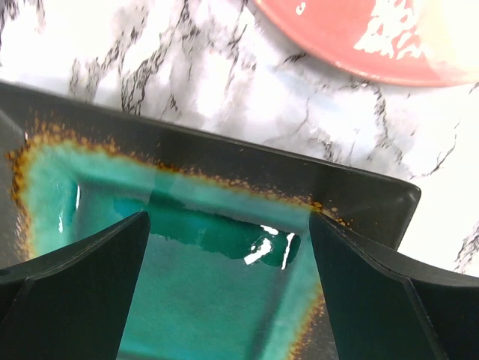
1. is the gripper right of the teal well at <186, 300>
yes
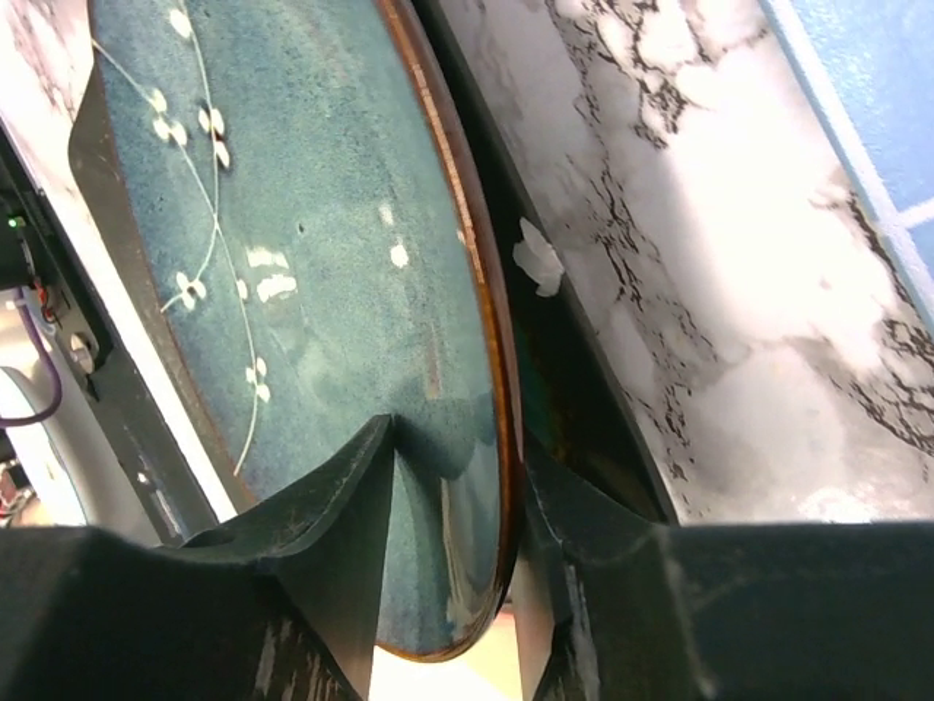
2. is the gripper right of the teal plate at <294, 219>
yes
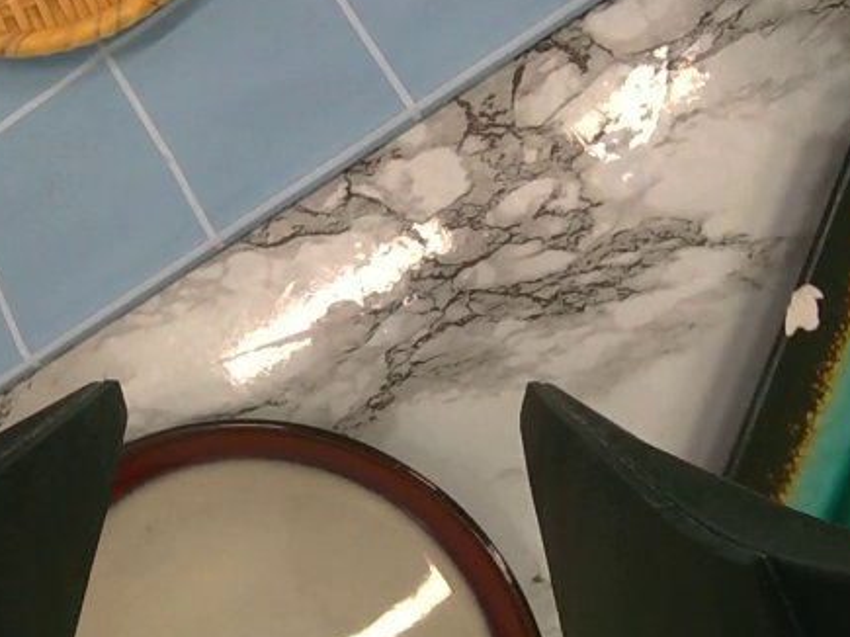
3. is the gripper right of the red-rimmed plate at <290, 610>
yes
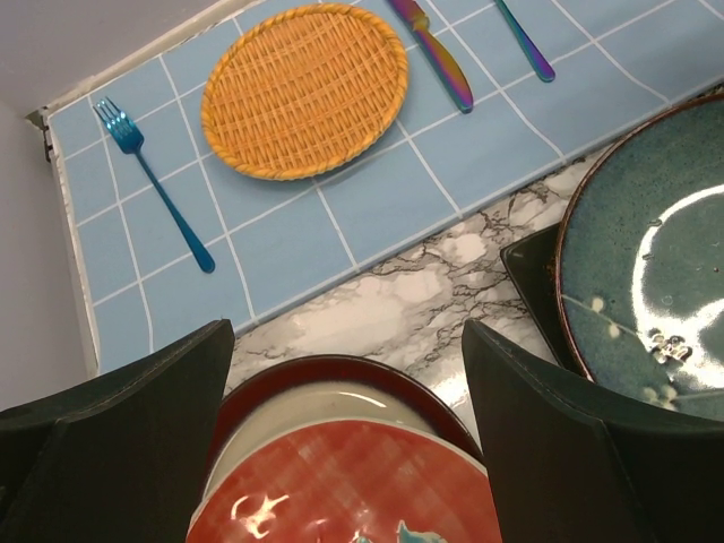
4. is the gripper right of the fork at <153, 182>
yes
